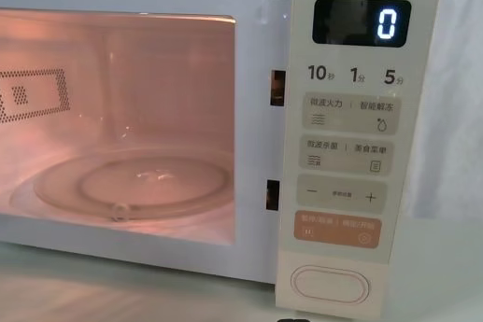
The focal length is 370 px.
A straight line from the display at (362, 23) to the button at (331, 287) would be 175 mm long.
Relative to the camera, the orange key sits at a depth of 252 mm.
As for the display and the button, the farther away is the button.
